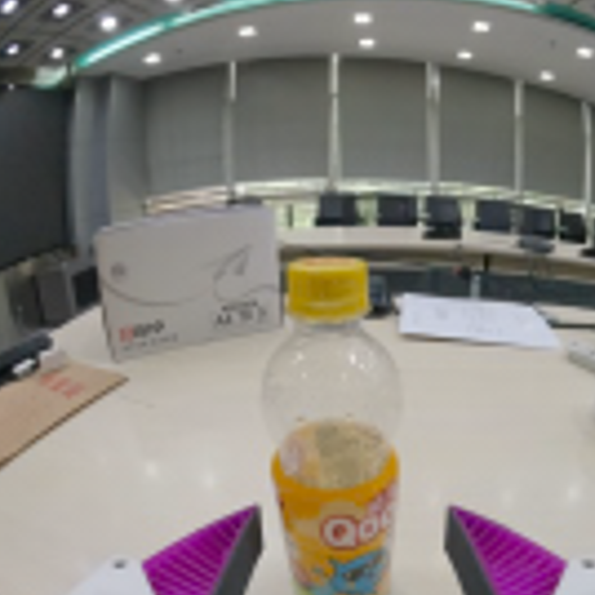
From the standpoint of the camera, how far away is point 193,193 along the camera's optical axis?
521.9cm

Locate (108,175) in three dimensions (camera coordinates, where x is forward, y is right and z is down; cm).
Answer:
(416.4, -233.0, -157.2)

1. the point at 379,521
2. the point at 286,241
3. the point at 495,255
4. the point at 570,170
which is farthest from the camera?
the point at 570,170

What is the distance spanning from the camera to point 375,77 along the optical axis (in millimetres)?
4697

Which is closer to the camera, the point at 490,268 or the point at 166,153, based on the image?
the point at 490,268

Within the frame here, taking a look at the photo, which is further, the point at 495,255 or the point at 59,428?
the point at 495,255

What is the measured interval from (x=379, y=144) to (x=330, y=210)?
134.4cm

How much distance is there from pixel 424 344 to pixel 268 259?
0.30 meters

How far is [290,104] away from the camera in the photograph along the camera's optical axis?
15.942 feet

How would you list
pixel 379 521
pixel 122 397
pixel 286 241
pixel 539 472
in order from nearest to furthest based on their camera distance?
1. pixel 379 521
2. pixel 539 472
3. pixel 122 397
4. pixel 286 241

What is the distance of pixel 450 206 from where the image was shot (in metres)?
4.73

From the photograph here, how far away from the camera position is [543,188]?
16.240 ft

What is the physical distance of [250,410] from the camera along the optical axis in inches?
17.51

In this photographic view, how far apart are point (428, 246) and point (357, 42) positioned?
3721 mm

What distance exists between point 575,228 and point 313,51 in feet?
15.17

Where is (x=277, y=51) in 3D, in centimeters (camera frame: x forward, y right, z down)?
(434.2, -39.9, -329.5)

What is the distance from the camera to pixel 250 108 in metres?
4.88

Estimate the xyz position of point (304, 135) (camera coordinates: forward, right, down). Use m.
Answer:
(4.980, 0.022, -2.225)

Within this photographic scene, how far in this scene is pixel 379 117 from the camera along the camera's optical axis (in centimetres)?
487.1

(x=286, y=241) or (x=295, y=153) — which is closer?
(x=286, y=241)

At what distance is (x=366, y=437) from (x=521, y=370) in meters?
0.46

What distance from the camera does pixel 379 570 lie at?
6.30 inches

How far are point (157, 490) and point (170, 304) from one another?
0.37 metres
